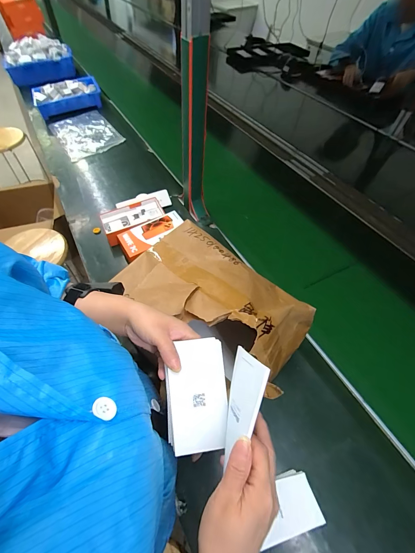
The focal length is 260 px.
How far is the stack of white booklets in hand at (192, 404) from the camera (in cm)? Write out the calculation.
Endpoints: (195, 338), (201, 453)
Actual size ≈ 13.7 cm
Size in pixels = √((201 − 195)² + (453 − 338)²) = 115 px
Distance from the camera = focal length × actual size / size in pixels = 260 × 13.7 / 115 = 31.0 cm
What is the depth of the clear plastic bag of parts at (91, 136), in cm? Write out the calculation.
Endpoints: (48, 125), (125, 140)
Actual size ≈ 34.2 cm
Size in pixels = √((125 − 48)² + (140 − 125)²) = 78 px
Distance from the camera = focal length × actual size / size in pixels = 260 × 34.2 / 78 = 114.0 cm
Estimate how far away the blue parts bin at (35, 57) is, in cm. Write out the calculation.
Endpoints: (3, 60), (74, 61)
Actual size ≈ 37.9 cm
Size in pixels = √((74 − 3)² + (61 − 60)²) = 71 px
Distance from the camera = focal length × actual size / size in pixels = 260 × 37.9 / 71 = 138.8 cm
